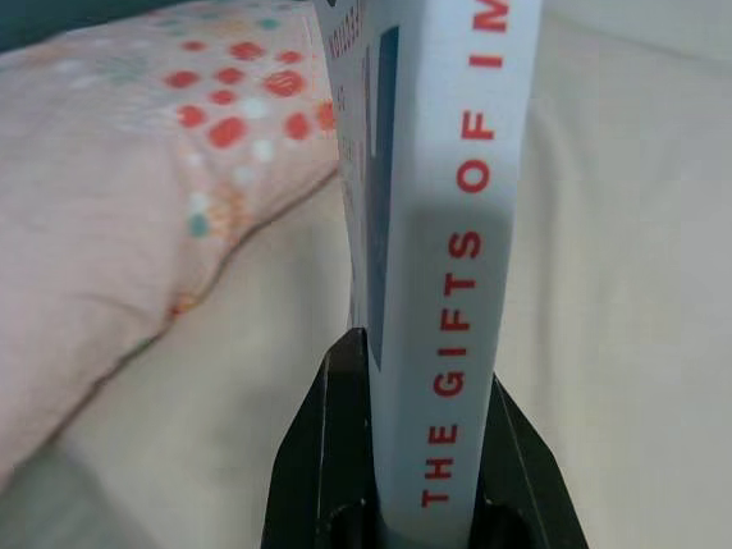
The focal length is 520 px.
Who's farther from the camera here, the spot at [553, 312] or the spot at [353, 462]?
spot at [553, 312]
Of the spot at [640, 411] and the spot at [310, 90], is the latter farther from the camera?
yes
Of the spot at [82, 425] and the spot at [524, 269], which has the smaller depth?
spot at [82, 425]
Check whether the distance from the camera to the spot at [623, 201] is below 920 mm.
yes
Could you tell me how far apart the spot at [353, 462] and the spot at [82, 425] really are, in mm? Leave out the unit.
388
